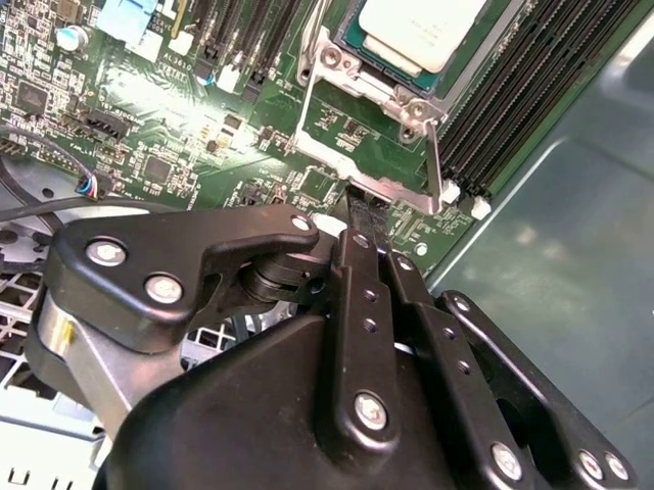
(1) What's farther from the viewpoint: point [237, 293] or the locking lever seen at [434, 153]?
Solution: It would be the locking lever seen at [434, 153].
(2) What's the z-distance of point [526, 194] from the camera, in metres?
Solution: Its depth is about 0.203 metres.
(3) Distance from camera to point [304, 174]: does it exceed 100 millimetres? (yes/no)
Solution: Yes.
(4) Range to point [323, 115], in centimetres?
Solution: Roughly 19.0 centimetres from the viewpoint.
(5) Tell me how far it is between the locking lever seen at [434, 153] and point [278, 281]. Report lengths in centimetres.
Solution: About 11.5 centimetres, straight-line.
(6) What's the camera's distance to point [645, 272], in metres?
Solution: Around 0.139 metres.
